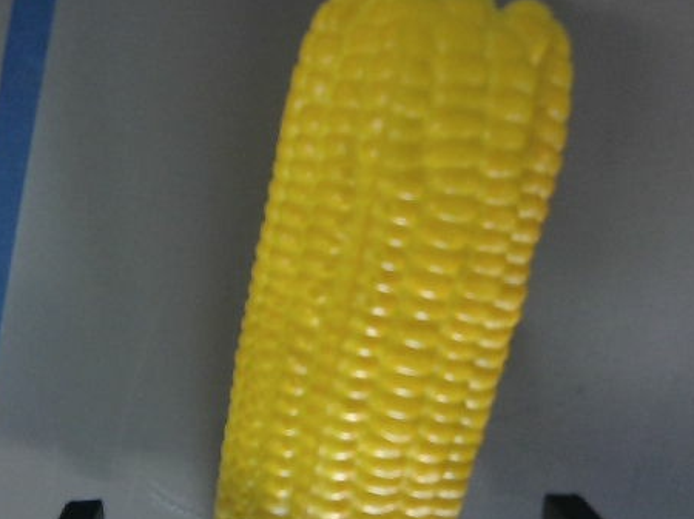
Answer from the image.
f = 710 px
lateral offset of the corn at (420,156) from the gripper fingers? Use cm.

right 1.3

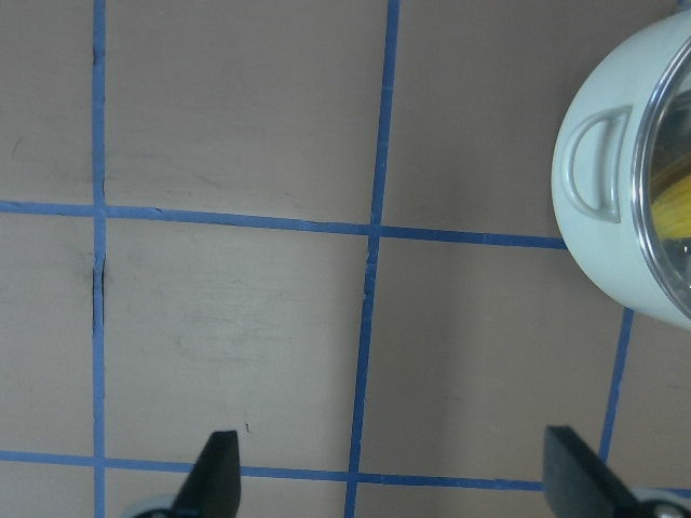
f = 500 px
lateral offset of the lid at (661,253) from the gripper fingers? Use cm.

right 18.3

